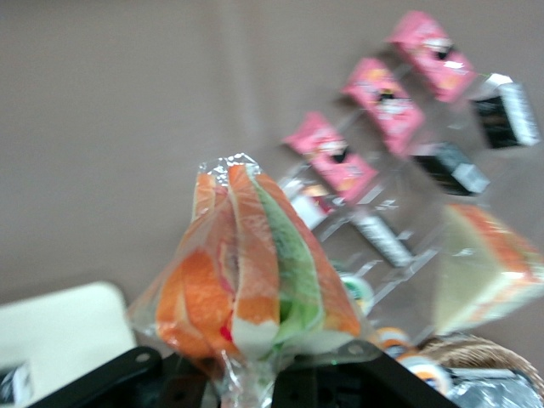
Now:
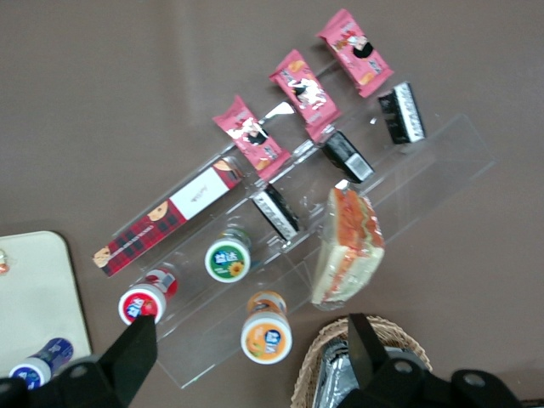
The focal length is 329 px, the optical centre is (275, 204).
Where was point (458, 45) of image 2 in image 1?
[528, 38]
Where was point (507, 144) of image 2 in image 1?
out of view
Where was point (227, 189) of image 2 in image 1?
[322, 216]
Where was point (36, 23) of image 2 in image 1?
[75, 54]
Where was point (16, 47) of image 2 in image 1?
[54, 81]
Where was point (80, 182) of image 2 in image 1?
[134, 224]
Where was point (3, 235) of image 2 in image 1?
[50, 292]
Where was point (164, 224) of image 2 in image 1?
hidden
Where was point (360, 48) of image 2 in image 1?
[444, 50]
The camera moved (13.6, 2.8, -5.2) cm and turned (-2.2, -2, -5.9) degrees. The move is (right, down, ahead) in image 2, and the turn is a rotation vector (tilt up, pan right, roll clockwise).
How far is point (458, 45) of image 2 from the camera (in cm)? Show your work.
Same point in image 1: (528, 38)
Lens distortion: small
Without the rotation = (528, 38) rotated by (2.2, 2, 5.9) degrees = (569, 46)
Disparity in x = 569 - 458 = 111 px
Pixels from centre = 569 - 275 = 294 px
Depth = (focal length · move right - pixels from centre · move ahead) / disparity = (329 · 13.6 - 294 · (-5.2)) / 111 = (4474.4 - (-1528.8)) / 111 = 6003.2 / 111 = 54.1 cm
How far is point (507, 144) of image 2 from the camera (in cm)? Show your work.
Same point in image 1: out of view, so can't triangulate
Depth by eye ≈ 55.7 cm
